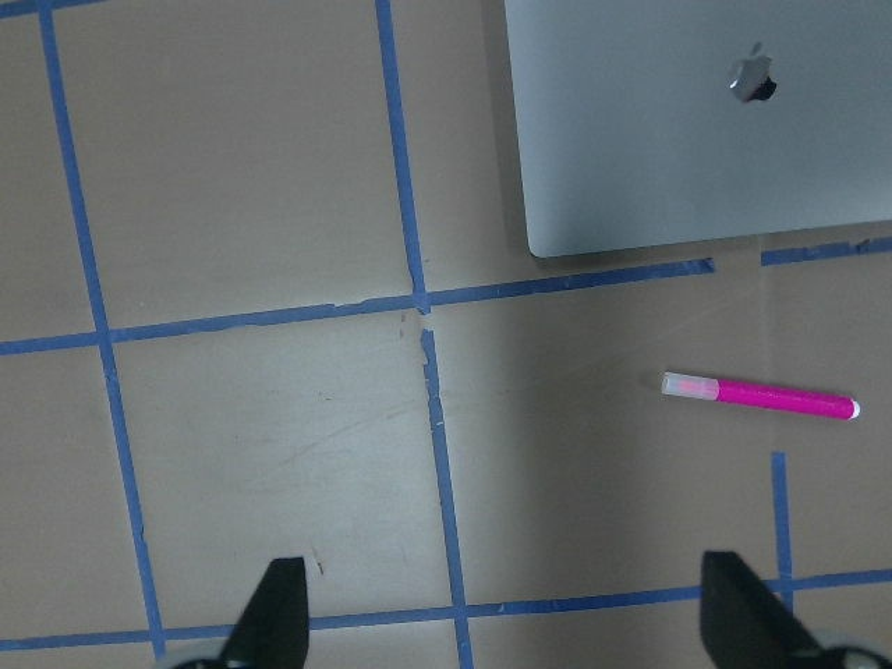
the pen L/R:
Right
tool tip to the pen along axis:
0.29 m
